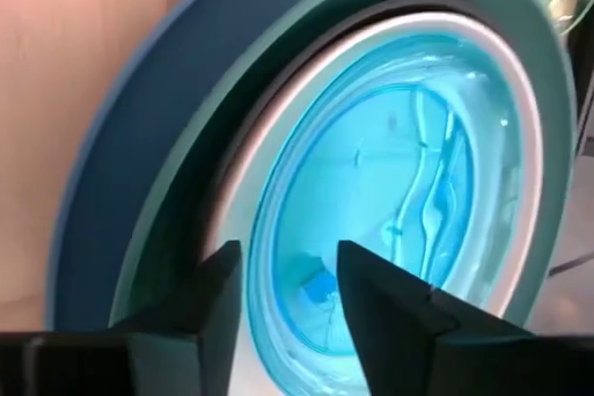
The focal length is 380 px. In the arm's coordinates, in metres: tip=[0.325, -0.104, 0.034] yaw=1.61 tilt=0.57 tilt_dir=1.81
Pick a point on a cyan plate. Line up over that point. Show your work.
Cyan plate: at (400, 177)
Spot straight below the gripper: (271, 239)
Error right in the image: about 0.067 m
Error up in the image: about 0.011 m
Image right, in the arm's axes = (cos(yaw), sin(yaw)) = (cos(1.61), sin(1.61)) = (-0.039, 0.999)
Image up, in the arm's axes = (-sin(yaw), cos(yaw)) = (-0.999, -0.039)
Move = error right * image right + error up * image up = 0.067 * (-0.039, 0.999) + 0.011 * (-0.999, -0.039) = (-0.014, 0.067) m
Target = tip + move = (0.325, -0.104) + (-0.014, 0.067) = (0.311, -0.037) m
Length of the move = sqrt((-0.014)^2 + 0.067^2) = 0.068 m
Lined up before moving (within 0.02 m)? 0.068 >= 0.02, so no
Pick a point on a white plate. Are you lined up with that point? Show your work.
White plate: at (253, 169)
Spot straight below the gripper: (271, 239)
Error right in the image: about -0.012 m
Error up in the image: about 0.025 m
Image right, in the arm's axes = (cos(yaw), sin(yaw)) = (cos(1.61), sin(1.61)) = (-0.039, 0.999)
Image up, in the arm's axes = (-sin(yaw), cos(yaw)) = (-0.999, -0.039)
Move = error right * image right + error up * image up = -0.012 * (-0.039, 0.999) + 0.025 * (-0.999, -0.039) = (-0.025, -0.013) m
Target = tip + move = (0.325, -0.104) + (-0.025, -0.013) = (0.300, -0.117) m
Length of the move = sqrt((-0.025)^2 + (-0.013)^2) = 0.028 m
Lined up (within 0.02 m)? 0.028 >= 0.02, so no
